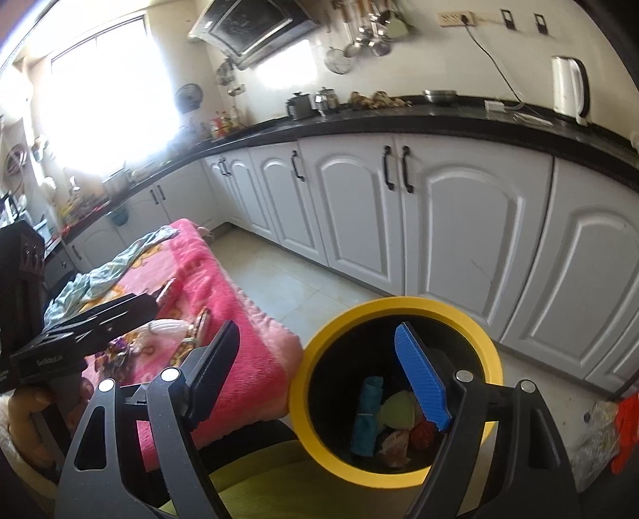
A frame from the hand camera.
<question>Given pixel 189,127 and the green ball located at 396,411, return the one farther from the camera.</question>
<answer>Pixel 189,127</answer>
<question>Given pixel 249,121 and the blue wrapper located at 366,418, return the one farther from the camera.</question>
<answer>Pixel 249,121</answer>
<question>Given pixel 354,415 and pixel 322,441, return the one farther from the camera.</question>
<answer>Pixel 354,415</answer>
<question>Given pixel 394,261 and pixel 387,306, return the one farther from the camera.</question>
<answer>Pixel 394,261</answer>
